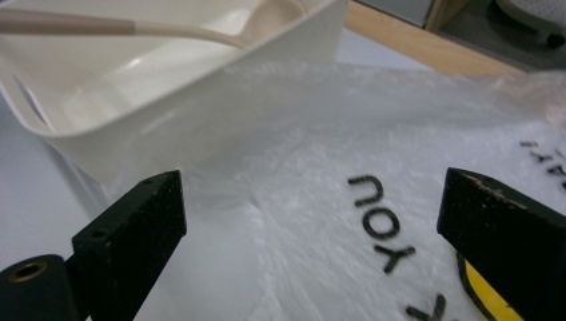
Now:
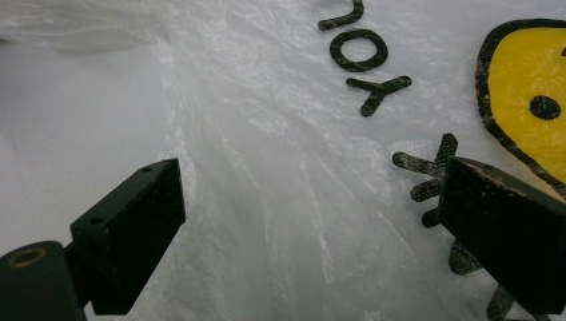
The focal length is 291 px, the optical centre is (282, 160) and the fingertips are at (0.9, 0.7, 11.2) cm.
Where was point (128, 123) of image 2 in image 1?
[233, 269]
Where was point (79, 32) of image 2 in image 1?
[195, 193]
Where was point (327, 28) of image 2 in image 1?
[360, 205]
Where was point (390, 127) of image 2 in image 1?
[403, 284]
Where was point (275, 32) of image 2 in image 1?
[327, 207]
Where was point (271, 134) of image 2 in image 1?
[328, 288]
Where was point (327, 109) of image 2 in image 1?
[362, 269]
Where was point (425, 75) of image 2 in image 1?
[424, 246]
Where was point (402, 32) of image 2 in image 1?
[408, 212]
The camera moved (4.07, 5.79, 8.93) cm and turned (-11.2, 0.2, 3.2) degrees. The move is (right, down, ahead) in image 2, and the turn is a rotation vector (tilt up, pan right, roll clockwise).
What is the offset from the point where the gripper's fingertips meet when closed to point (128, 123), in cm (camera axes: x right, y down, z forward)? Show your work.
Same point in image 1: (233, 269)
Lens distortion: small
Without the rotation = (233, 269) rotated by (11.2, -0.2, -3.2) degrees = (239, 210)
Shift in x = 239 - 128 = 111 px
Pixels from centre = 239 - 282 = -43 px
Depth = (focal length * move right - pixels from centre * move ahead) / shift = (291 * 4.07 - (-43) * 8.93) / 111 = (1184.37 - (-383.99)) / 111 = 1568.36 / 111 = 14.1 cm
Right of the camera = (x - centre x) * depth / focal length = (128 - 282) * 14.1 / 291 = -7.5 cm
Down from the camera = (y - centre y) * depth / focal length = (123 - 160) * 14.1 / 291 = -1.8 cm
Offset = (right, down, depth) - fingertips = (-7.5, -1.8, 14.1) - (0.9, 0.7, 11.2) = (-8.4, -2.5, 2.9) cm
Would the fingertips close on that exact spot? no
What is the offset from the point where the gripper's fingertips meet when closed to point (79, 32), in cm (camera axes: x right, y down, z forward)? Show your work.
Same point in image 1: (195, 193)
Lens distortion: small
Without the rotation = (195, 193) rotated by (11.2, -0.2, -3.2) degrees = (195, 141)
Shift in x = 195 - 79 = 116 px
Pixels from centre = 195 - 282 = -87 px
Depth = (focal length * move right - pixels from centre * move ahead) / shift = (291 * 4.07 - (-87) * 8.93) / 116 = (1184.37 - (-776.91)) / 116 = 1961.28 / 116 = 16.9 cm
Right of the camera = (x - centre x) * depth / focal length = (79 - 282) * 16.9 / 291 = -11.8 cm
Down from the camera = (y - centre y) * depth / focal length = (32 - 160) * 16.9 / 291 = -7.4 cm
Offset = (right, down, depth) - fingertips = (-11.8, -7.4, 16.9) - (0.9, 0.7, 11.2) = (-12.7, -8.1, 5.7) cm
Would the fingertips close on that exact spot? no
